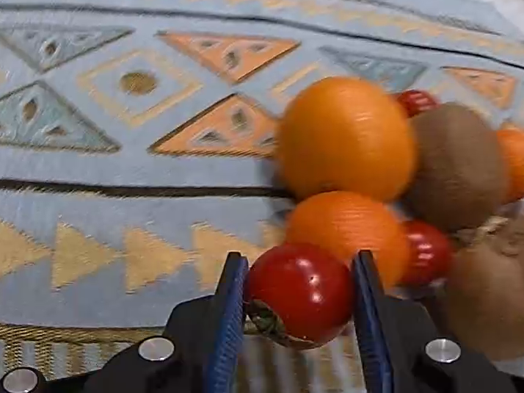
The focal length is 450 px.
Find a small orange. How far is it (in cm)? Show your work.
Position in the image: (343, 222)
Edge pixels: (296, 206), (409, 256)
Size in pixels = √((409 - 296)² + (256 - 206)²) = 124 px
Actual size ≈ 4.3 cm
Distance from the camera = focal length · actual size / size in pixels = 450 · 4.3 / 124 = 15.6 cm
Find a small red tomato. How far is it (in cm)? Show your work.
Position in the image: (298, 291)
Edge pixels: (249, 270), (348, 319)
Size in pixels = √((348 - 249)² + (319 - 270)²) = 110 px
Actual size ≈ 2.8 cm
Distance from the camera = focal length · actual size / size in pixels = 450 · 2.8 / 110 = 11.5 cm
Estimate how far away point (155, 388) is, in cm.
7.0
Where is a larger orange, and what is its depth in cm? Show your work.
Position in the image: (343, 136)
Edge pixels: (277, 135), (414, 141)
Size in pixels = √((414 - 277)² + (141 - 135)²) = 137 px
Actual size ≈ 5.5 cm
Distance from the camera = focal length · actual size / size in pixels = 450 · 5.5 / 137 = 18.1 cm
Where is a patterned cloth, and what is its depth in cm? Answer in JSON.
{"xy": [1, 142], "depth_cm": 16.2}
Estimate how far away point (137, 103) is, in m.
0.203
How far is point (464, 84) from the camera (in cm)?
31.5
